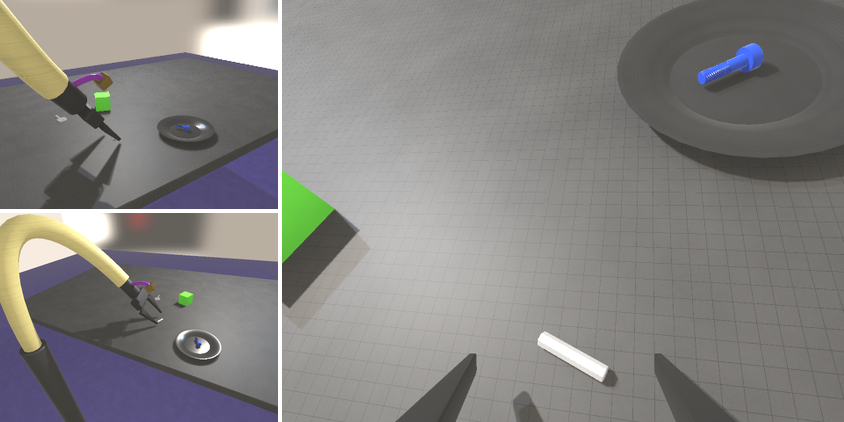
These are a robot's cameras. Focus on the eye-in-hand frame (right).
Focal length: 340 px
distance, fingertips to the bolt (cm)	20
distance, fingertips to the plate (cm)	18
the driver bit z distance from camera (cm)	14
